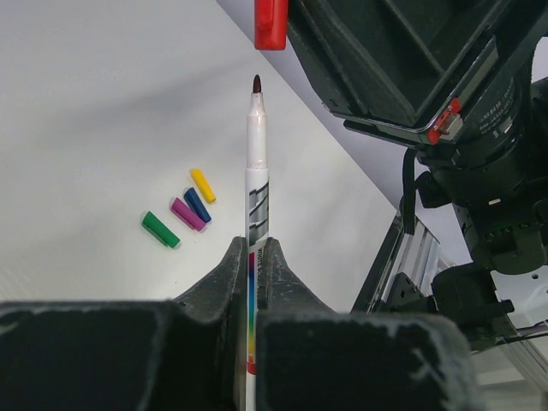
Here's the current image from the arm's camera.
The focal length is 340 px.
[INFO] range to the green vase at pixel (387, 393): no green vase in view
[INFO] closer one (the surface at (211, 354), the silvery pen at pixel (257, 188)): the surface at (211, 354)
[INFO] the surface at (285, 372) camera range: 3 cm
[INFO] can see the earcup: nope
